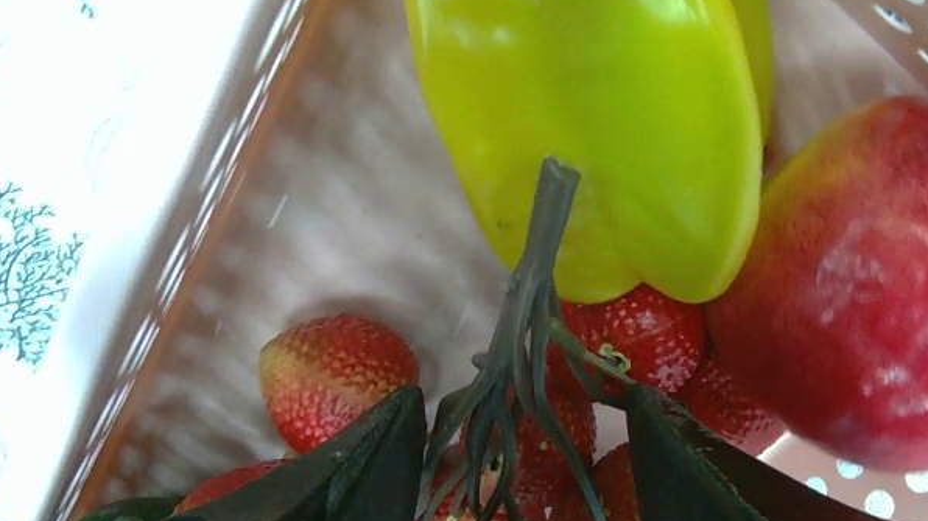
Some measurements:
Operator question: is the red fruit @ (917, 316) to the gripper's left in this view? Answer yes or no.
no
